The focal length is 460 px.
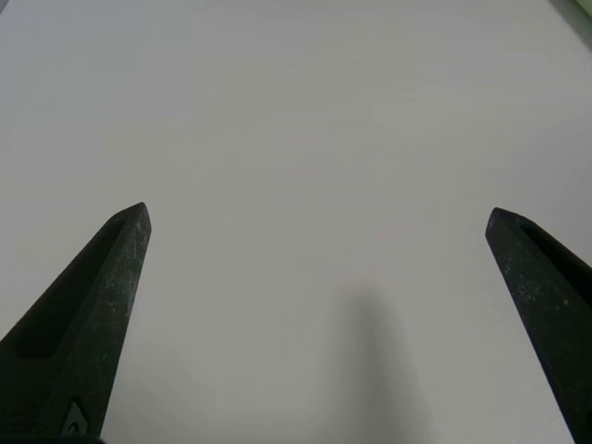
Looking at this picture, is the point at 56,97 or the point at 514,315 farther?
the point at 56,97

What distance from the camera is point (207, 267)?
0.660 ft

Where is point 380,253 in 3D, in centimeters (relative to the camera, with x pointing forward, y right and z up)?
(19.7, 3.6, -1.3)

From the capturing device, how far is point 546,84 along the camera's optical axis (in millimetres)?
254

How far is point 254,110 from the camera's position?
26.6 cm

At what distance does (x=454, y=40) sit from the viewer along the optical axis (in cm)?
28.8

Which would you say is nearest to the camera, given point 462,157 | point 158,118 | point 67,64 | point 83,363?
point 83,363

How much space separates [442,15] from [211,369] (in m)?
0.270

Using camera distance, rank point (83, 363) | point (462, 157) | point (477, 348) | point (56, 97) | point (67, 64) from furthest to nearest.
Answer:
point (67, 64), point (56, 97), point (462, 157), point (477, 348), point (83, 363)

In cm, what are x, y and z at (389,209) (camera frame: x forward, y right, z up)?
(21.2, 4.3, 0.6)

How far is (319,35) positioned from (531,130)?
0.149 meters

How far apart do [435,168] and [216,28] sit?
0.648 ft

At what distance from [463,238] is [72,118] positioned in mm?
237

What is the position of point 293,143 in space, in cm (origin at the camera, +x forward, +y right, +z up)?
(24.5, -0.1, 4.2)

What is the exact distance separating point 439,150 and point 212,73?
15.2cm

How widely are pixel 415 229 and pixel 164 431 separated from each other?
0.429 feet

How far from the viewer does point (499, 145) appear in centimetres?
22.9

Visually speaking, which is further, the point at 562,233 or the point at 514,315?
the point at 562,233

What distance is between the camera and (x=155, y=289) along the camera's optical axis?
0.196 meters

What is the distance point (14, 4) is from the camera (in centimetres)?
39.1

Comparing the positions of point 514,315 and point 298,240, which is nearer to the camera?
point 514,315

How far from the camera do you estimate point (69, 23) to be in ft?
1.176

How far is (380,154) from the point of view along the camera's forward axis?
233mm
